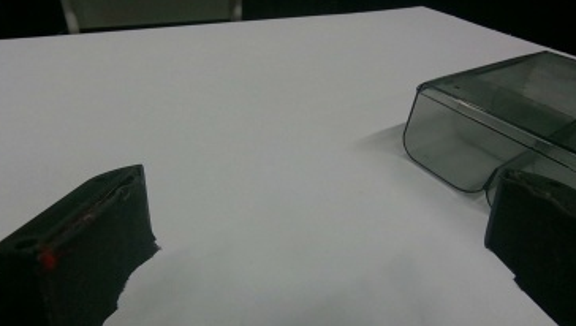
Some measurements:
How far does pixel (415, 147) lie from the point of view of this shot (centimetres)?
22.3 cm
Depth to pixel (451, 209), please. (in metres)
0.195 m
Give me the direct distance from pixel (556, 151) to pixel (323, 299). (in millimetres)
129 mm
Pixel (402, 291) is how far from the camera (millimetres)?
149 mm
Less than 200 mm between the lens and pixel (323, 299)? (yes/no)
Yes
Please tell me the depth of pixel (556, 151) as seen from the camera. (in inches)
6.3 in
